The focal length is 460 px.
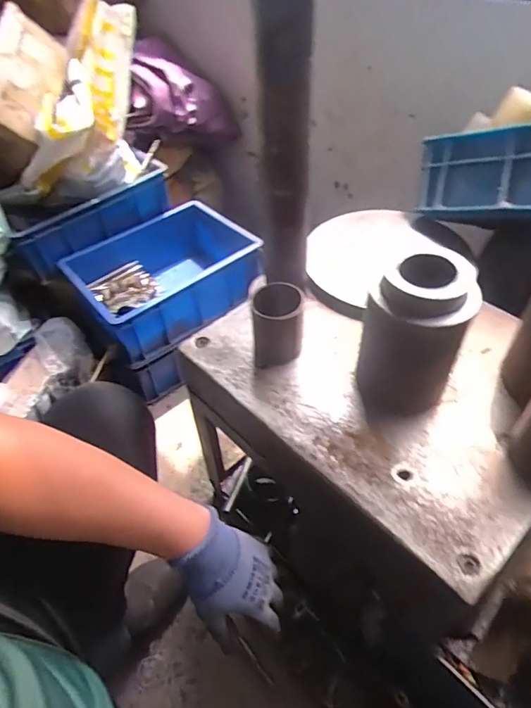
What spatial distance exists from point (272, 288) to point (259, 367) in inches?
4.17

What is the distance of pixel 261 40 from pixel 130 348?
0.685m

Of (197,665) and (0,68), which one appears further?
(0,68)

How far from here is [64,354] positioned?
3.567ft

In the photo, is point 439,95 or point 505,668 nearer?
point 505,668

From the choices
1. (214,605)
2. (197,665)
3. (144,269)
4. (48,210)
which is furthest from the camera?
(144,269)

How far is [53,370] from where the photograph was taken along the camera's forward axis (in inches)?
42.09

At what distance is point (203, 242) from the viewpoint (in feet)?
4.039

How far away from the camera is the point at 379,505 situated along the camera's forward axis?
1.595 feet

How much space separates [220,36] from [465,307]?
965 mm

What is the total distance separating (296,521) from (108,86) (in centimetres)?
97.1

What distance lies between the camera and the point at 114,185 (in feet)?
3.687

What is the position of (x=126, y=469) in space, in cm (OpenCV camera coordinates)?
(-14.3, 11.8, 47.6)

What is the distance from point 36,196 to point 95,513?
2.940 ft

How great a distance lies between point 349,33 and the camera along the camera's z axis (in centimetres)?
92.4

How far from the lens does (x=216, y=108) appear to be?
1246 mm

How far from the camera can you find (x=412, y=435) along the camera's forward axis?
533mm

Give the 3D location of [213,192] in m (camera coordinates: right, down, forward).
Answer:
(-0.169, -0.522, 1.498)

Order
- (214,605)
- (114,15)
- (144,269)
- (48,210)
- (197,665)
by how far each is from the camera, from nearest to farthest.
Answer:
(214,605) < (197,665) < (114,15) < (48,210) < (144,269)

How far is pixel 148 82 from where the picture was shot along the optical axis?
114.4cm

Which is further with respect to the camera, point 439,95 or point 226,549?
point 439,95

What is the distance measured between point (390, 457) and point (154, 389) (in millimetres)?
716

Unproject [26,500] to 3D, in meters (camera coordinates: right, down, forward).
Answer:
(-0.219, 0.135, 0.426)
